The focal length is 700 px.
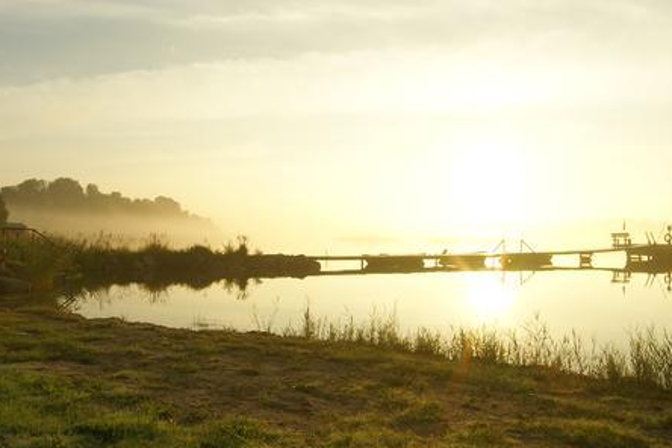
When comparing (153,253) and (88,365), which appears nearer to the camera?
(88,365)

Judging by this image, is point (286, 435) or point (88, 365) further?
point (88, 365)

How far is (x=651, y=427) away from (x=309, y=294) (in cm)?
2347

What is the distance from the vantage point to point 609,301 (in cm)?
3098

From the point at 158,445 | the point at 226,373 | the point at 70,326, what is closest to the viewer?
the point at 158,445

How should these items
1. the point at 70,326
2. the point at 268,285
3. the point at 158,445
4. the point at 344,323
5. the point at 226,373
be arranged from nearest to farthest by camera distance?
the point at 158,445, the point at 226,373, the point at 70,326, the point at 344,323, the point at 268,285

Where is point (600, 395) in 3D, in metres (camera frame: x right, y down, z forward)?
(3.87, 2.57, 10.73)

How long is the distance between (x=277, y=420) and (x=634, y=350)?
25.3ft

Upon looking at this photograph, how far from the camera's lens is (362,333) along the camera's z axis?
15.7m

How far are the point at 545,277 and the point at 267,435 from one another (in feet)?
145

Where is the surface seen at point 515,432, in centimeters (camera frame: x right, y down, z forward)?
(202, 240, 820)

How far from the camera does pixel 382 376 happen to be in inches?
441

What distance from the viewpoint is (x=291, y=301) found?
2816 centimetres

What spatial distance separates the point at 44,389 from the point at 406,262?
4900 centimetres

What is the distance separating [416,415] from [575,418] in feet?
6.71

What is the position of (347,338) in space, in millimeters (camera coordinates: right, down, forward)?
(186, 2499, 15167)

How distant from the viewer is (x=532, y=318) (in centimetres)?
2515

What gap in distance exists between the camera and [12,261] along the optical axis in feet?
87.0

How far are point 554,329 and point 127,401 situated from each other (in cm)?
1662

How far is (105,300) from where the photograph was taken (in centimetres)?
2521

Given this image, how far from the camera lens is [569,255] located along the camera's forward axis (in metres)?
65.6

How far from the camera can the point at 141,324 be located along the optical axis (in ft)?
53.5
